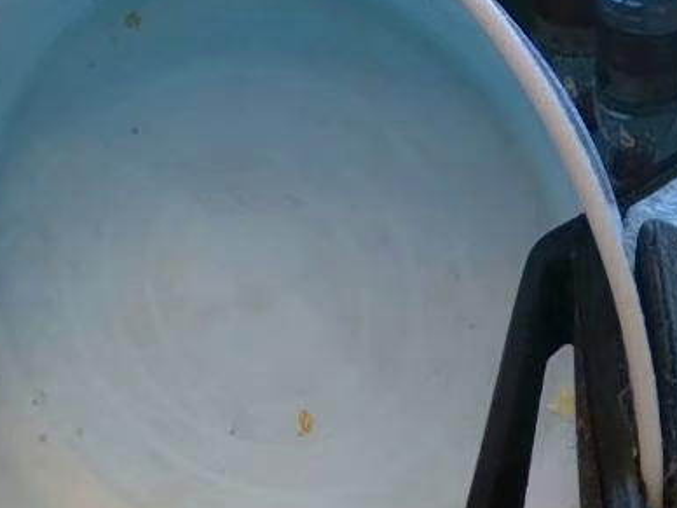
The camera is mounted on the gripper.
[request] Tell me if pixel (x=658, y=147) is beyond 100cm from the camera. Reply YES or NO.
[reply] NO
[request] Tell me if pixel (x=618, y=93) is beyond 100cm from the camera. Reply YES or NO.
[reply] NO
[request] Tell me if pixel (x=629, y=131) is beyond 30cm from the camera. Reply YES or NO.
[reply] YES
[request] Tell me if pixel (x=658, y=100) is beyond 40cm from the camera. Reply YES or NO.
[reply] YES
